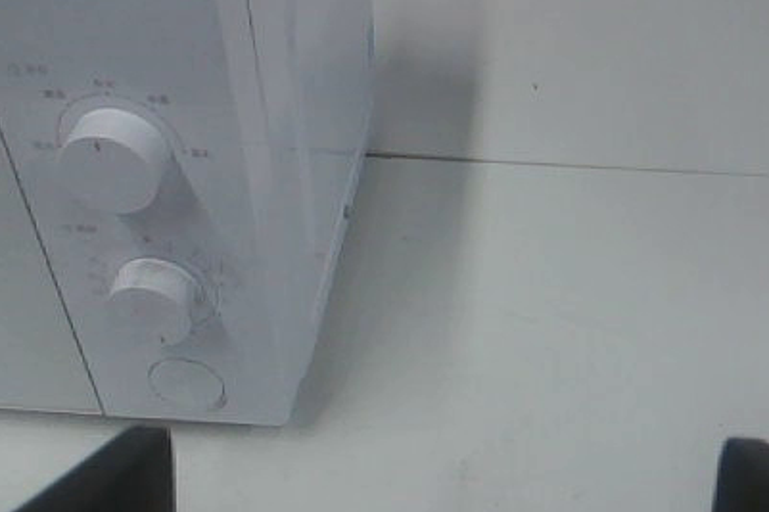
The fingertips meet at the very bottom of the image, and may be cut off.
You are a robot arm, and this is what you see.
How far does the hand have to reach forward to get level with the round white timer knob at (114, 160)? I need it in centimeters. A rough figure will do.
24
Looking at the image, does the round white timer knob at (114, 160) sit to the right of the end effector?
No.
